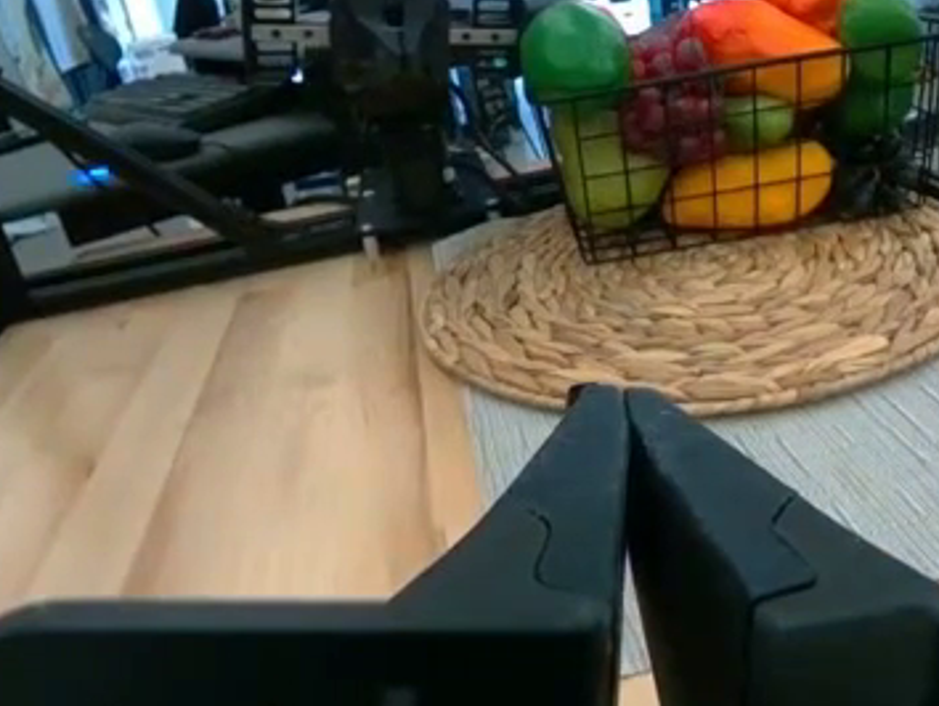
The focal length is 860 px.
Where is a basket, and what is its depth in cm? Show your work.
Location: (815, 157)
Edge pixels: (742, 67), (774, 228)
Size in the image = √((774 − 742)² + (228 − 67)²) = 164 px
Real size ≈ 11.4 cm
Distance = focal length × real size / size in the image = 860 × 11.4 / 164 = 59.8 cm
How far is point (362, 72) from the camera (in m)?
0.529
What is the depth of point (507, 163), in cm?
77.4
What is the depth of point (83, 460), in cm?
48.5
